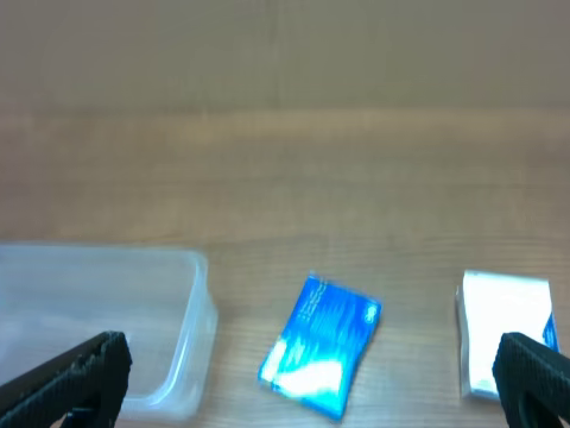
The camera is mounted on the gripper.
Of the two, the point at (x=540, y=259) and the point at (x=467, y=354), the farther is the point at (x=540, y=259).
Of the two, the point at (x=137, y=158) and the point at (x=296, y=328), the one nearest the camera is the point at (x=296, y=328).
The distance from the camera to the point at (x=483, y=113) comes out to 58.9 cm.
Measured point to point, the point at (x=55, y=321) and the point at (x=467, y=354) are 43.2 cm apart.
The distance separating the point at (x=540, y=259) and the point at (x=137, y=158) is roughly 56.6 cm.
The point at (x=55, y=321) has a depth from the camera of 44.1 cm.
